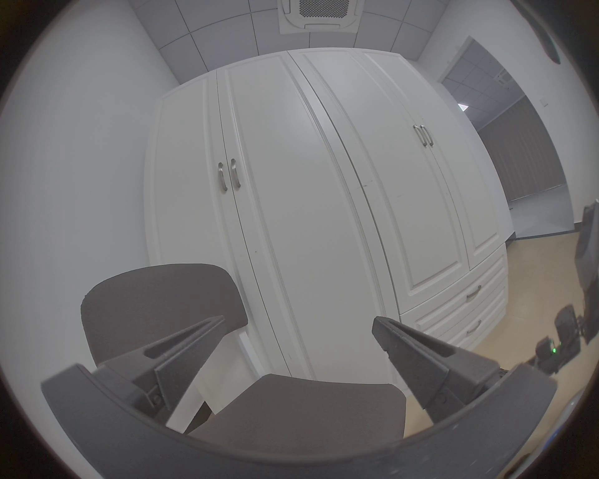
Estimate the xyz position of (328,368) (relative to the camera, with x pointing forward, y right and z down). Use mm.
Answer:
(438, 99, 422)

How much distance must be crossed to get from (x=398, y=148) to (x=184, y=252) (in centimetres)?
84.7

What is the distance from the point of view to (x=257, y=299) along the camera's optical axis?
1.496 feet

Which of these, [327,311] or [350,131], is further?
[350,131]

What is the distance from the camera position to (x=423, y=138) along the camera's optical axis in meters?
0.502

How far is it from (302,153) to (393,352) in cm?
54.9

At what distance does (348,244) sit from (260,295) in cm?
30.3

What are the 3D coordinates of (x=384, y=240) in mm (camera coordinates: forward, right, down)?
(471, 269, 1)

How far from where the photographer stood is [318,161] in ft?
1.606

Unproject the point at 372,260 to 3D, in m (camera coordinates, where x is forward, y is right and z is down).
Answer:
(0.466, 0.224, 0.062)

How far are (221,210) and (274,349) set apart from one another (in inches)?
18.49

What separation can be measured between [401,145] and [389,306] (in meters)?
0.589

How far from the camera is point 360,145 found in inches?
19.53

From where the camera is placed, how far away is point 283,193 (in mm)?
481

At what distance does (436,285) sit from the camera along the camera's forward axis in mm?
457

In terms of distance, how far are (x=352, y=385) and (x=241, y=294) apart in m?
0.377

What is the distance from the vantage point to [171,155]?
0.495m

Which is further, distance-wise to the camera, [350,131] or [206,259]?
[350,131]

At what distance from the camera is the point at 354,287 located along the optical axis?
459 mm

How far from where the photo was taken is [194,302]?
0.318m
